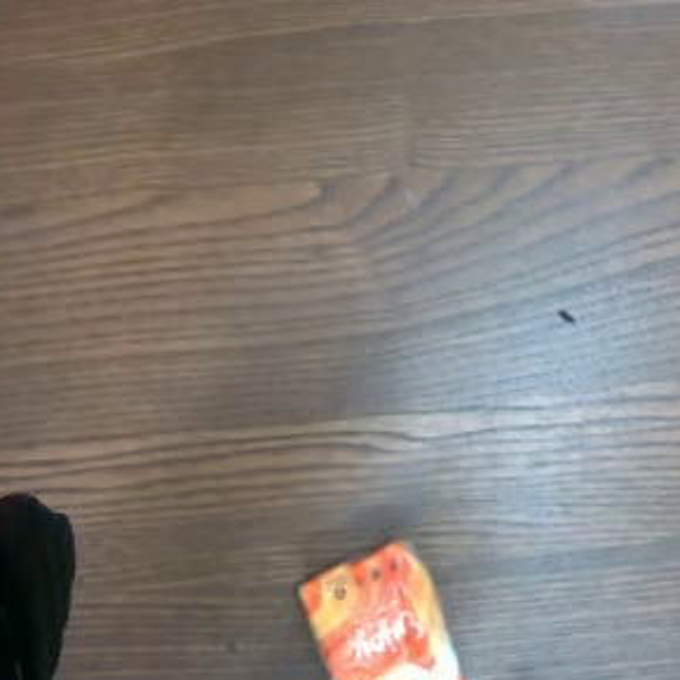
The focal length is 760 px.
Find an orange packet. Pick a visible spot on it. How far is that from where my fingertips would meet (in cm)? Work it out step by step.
Where the fingertips would meet: at (419, 544), depth: about 9.5 cm
Orange packet: at (371, 608), depth: about 32.2 cm
Forward = object depth - fingertip depth = 32.2 - 9.5 = 22.7 cm
Right of the fingertips: about -2.2 cm
Down from the fingertips: about 10.8 cm
Straight-line distance = sqrt(forward^2 + right^2 + down^2) = sqrt(22.7^2 + (-2.2)^2 + 10.8^2) = 25.2 cm
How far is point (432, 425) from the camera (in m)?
0.368
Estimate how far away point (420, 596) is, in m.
0.324
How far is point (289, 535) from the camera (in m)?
0.354
